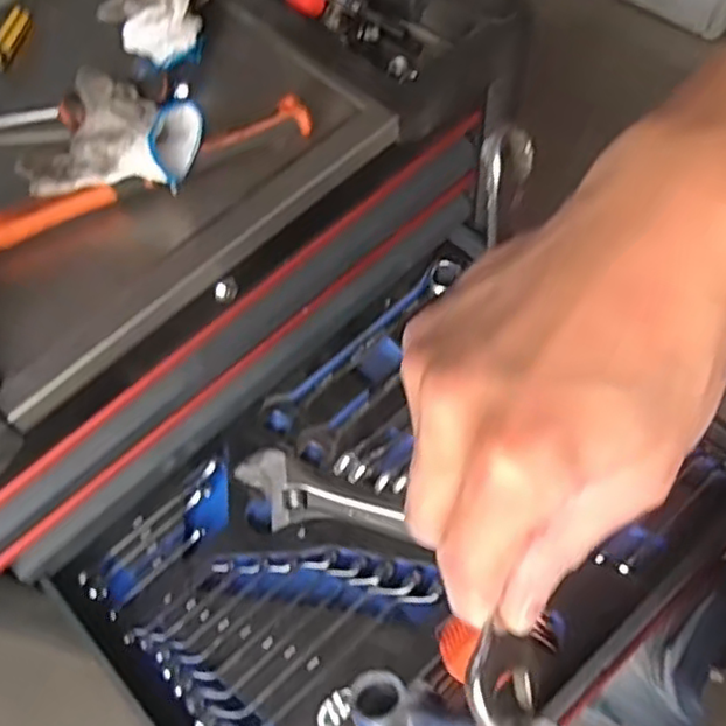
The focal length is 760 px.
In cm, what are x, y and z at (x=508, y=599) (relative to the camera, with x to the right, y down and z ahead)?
(4.2, 7.0, 22.5)

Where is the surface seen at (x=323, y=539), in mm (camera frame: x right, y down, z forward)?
(-39, 173, 735)

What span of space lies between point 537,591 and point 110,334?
0.416 m

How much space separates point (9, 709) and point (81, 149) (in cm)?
125.7

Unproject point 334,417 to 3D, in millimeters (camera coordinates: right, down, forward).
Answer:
(-32, 58, 798)

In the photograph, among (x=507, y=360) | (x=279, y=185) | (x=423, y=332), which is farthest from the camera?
(x=279, y=185)

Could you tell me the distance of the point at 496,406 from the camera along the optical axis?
194mm

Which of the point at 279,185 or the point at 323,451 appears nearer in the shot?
the point at 279,185

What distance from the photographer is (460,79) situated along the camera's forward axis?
25.59 inches

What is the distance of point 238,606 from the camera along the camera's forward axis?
71.1 centimetres

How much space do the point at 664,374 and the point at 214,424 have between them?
596 millimetres

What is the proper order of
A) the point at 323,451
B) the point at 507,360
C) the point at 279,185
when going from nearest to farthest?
the point at 507,360, the point at 279,185, the point at 323,451

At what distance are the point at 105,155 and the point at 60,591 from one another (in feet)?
1.329

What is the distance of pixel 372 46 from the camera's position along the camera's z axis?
69.7cm

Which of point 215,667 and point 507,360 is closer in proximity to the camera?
point 507,360

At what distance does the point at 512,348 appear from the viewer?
7.90 inches

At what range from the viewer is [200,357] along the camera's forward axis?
2.122 feet

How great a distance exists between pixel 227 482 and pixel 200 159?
1.067 feet

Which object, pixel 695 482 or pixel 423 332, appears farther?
pixel 695 482

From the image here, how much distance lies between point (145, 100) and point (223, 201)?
100 millimetres

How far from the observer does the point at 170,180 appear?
580 millimetres

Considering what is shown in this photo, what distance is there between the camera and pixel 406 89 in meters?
0.644

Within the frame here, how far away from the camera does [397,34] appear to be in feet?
2.277
